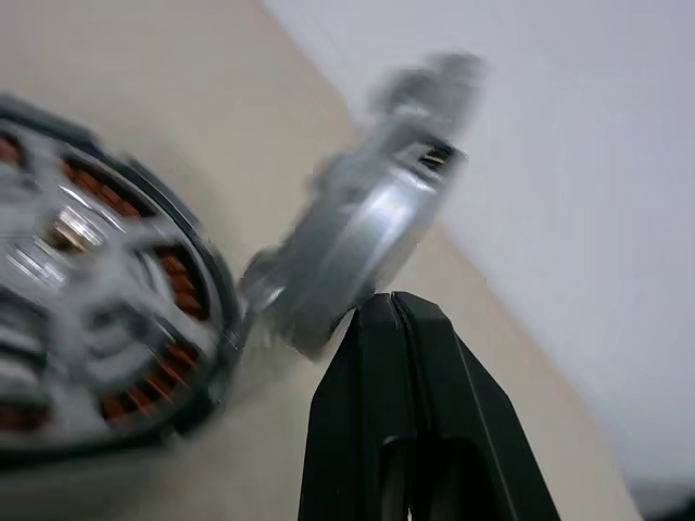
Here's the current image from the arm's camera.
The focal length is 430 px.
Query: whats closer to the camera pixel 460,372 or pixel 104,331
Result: Pixel 460,372.
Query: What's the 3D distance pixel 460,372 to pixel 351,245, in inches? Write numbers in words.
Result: One inch.
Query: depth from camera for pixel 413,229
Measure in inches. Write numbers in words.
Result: Three inches.
